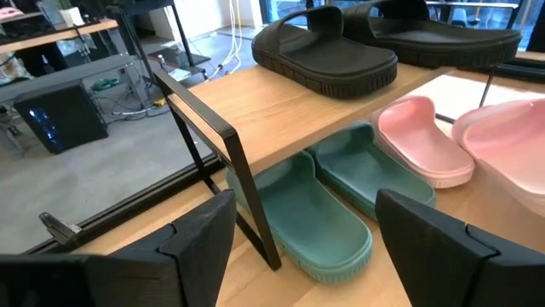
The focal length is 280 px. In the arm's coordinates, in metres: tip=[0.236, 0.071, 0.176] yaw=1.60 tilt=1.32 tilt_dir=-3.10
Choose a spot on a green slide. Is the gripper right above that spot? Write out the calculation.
Green slide: at (322, 234)
Where the gripper would land: below the picture
Error right in the picture ≈ 0.028 m
Error up in the picture ≈ 0.115 m
Picture right, in the arm's axes = (cos(yaw), sin(yaw)) = (cos(1.60), sin(1.60)) = (-0.029, 1.000)
Picture up, in the arm's axes = (-sin(yaw), cos(yaw)) = (-1.000, -0.029)
Move = error right × picture right + error up × picture up = 0.028 × (-0.029, 1.000) + 0.115 × (-1.000, -0.029) = (-0.116, 0.025) m
Goal = tip + move = (0.236, 0.071) + (-0.116, 0.025) = (0.120, 0.096) m
Distance to move = √((-0.116)² + 0.025²) = 0.119 m
Lined up (within 0.02 m)? 0.119 ≥ 0.02, so no
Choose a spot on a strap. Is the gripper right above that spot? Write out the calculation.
Strap: at (324, 16)
Where the gripper would land: below the picture
Error right in the picture ≈ 0.059 m
Error up in the picture ≈ 0.329 m
Picture right, in the arm's axes = (cos(yaw), sin(yaw)) = (cos(1.60), sin(1.60)) = (-0.029, 1.000)
Picture up, in the arm's axes = (-sin(yaw), cos(yaw)) = (-1.000, -0.029)
Move = error right × picture right + error up × picture up = 0.059 × (-0.029, 1.000) + 0.329 × (-1.000, -0.029) = (-0.331, 0.049) m
Goal = tip + move = (0.236, 0.071) + (-0.331, 0.049) = (-0.095, 0.120) m
Distance to move = √((-0.331)² + 0.049²) = 0.335 m
Lined up (within 0.02 m)? 0.335 ≥ 0.02, so no
